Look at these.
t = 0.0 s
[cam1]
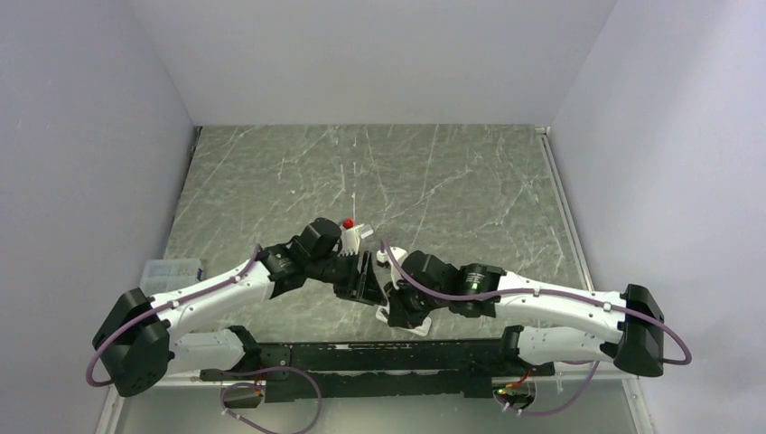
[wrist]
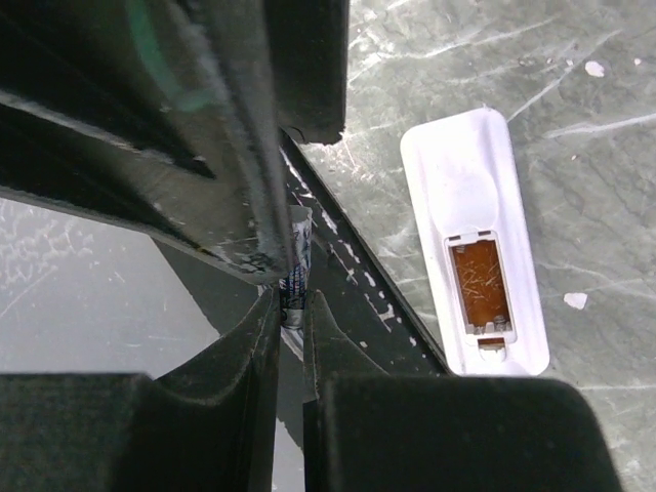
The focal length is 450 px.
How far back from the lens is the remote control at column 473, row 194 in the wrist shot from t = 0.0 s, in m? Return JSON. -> {"result_m": 0.206}
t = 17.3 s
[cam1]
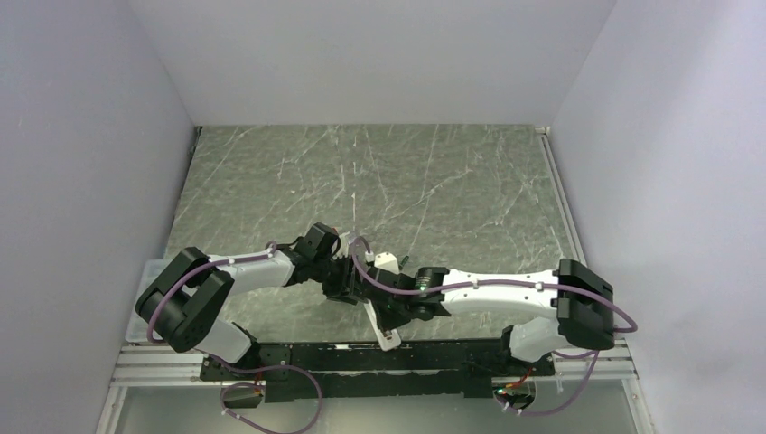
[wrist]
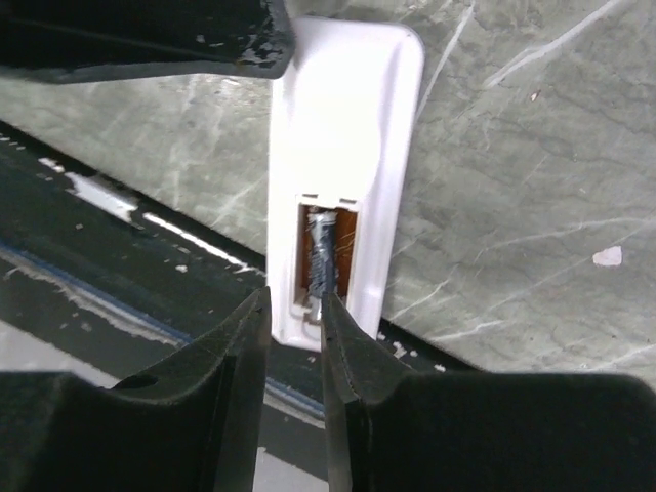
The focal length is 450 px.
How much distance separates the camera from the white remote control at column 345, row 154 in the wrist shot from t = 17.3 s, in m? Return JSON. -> {"result_m": 0.148}
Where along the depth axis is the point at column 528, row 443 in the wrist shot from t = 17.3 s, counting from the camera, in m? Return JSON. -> {"result_m": 0.031}
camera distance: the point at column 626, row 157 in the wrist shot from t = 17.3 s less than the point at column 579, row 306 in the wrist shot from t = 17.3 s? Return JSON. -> {"result": true}
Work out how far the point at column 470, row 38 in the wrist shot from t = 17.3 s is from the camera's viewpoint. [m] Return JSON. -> {"result_m": 0.143}
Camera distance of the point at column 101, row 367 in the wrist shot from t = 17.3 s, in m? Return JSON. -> {"result_m": 0.253}
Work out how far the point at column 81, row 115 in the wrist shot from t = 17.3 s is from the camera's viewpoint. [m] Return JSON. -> {"result_m": 0.182}
